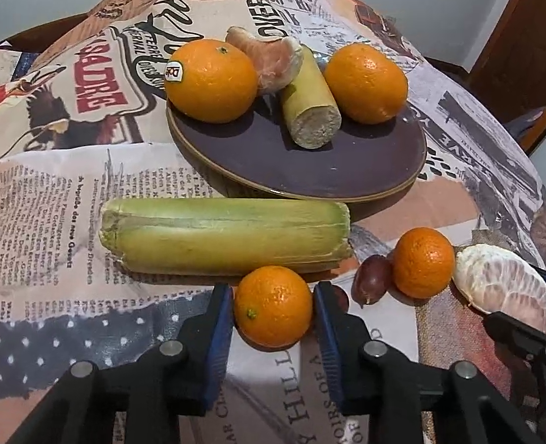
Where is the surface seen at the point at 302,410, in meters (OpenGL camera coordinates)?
(0.012, -0.078, -0.109)

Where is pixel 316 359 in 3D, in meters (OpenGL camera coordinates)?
(0.019, -0.060, -0.124)

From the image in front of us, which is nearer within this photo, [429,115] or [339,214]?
[339,214]

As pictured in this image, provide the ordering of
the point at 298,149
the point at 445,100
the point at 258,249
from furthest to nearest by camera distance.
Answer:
the point at 445,100 > the point at 298,149 > the point at 258,249

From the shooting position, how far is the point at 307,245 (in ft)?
0.427

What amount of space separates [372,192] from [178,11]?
0.354 m

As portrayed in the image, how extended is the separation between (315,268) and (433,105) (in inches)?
10.03

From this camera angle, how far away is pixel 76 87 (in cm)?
19.1

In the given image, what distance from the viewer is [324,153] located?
199 mm

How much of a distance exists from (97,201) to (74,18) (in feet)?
2.472

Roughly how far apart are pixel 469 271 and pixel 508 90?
215.9 cm

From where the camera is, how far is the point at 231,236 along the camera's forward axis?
123 millimetres

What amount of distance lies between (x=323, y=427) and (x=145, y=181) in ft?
0.497

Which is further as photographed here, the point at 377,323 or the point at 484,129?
the point at 484,129

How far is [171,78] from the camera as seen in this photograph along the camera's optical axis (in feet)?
0.522

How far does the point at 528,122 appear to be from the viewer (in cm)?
114.8

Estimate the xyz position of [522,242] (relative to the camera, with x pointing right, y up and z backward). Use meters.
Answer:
(0.207, -0.019, -0.189)

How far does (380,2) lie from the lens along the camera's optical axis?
128.5 centimetres

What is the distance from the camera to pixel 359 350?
0.255 feet

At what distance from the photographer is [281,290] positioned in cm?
11.4

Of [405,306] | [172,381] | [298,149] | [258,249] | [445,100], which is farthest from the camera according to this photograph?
[445,100]

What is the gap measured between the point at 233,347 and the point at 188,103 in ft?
0.445

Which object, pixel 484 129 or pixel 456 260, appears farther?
pixel 484 129
